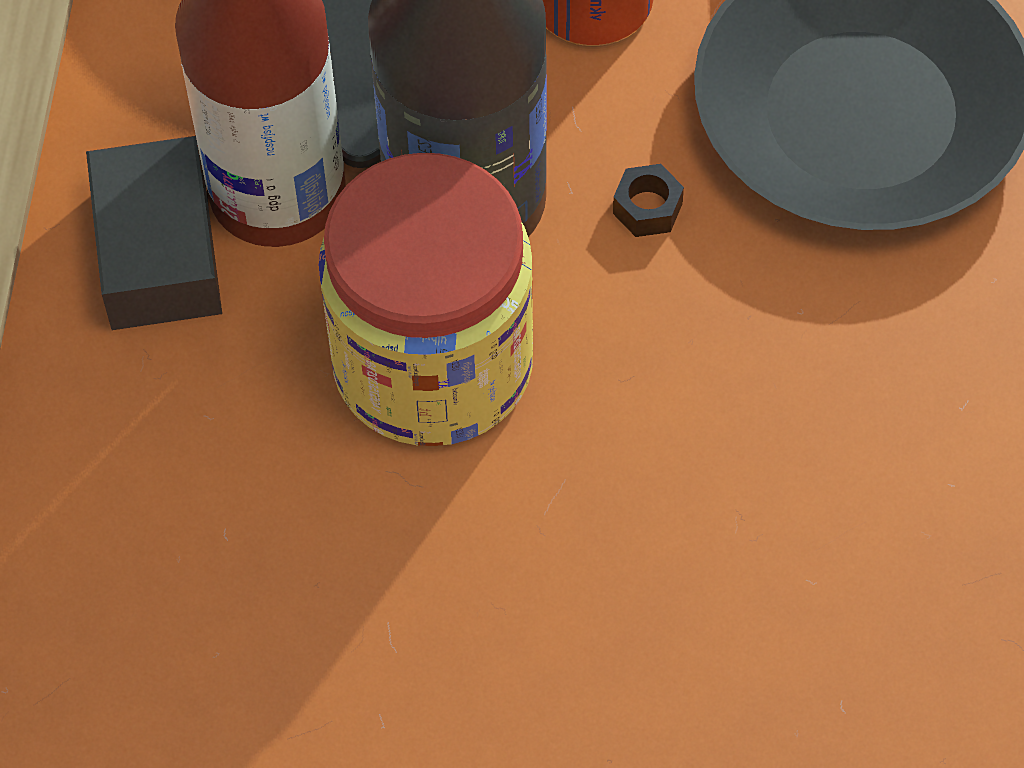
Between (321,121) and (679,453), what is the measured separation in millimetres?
194

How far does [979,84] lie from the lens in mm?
1202

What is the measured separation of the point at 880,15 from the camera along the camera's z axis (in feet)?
4.01

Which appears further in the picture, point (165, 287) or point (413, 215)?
point (165, 287)

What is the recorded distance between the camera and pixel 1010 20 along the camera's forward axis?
3.939ft

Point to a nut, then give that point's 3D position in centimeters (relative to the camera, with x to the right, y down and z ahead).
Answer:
[648, 183], at (5.7, -8.4, 118.4)

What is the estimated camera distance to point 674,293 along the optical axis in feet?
3.83

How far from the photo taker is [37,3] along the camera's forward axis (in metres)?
1.23

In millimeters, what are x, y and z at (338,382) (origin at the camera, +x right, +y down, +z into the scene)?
(-69, -1, 1132)

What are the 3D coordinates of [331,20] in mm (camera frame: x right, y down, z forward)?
(-78, -157, 1223)

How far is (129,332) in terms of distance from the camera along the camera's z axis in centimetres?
116.1

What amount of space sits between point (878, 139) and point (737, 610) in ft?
0.74

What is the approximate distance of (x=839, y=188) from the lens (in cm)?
118.4

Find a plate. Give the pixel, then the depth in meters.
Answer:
[864, 104], 1.205 meters

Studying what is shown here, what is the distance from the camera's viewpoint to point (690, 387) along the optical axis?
3.759ft

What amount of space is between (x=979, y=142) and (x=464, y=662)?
0.31m

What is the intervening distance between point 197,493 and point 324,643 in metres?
0.08

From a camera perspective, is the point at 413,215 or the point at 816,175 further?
the point at 816,175
